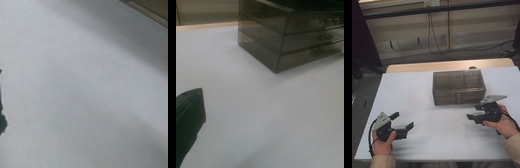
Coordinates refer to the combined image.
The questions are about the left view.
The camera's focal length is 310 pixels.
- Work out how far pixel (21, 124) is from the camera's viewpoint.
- 0.142 m
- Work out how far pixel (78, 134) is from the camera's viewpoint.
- 0.137 m
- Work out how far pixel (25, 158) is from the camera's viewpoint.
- 0.134 m
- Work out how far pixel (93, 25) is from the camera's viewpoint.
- 0.167 m
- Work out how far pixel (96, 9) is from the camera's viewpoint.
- 0.173 m
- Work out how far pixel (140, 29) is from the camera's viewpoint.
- 0.162 m
